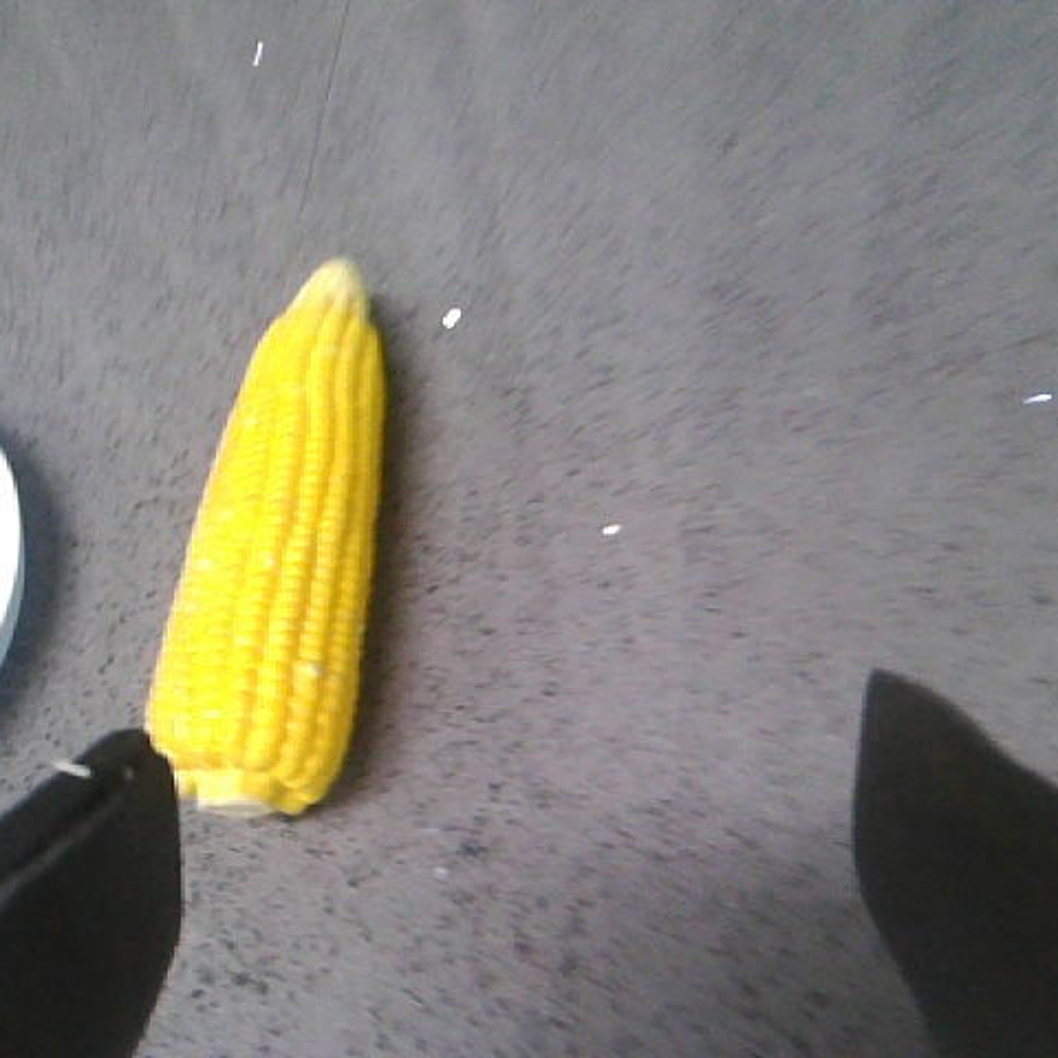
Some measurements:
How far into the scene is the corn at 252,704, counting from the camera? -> Approx. 260 millimetres.
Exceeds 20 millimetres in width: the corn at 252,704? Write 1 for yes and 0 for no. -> 1
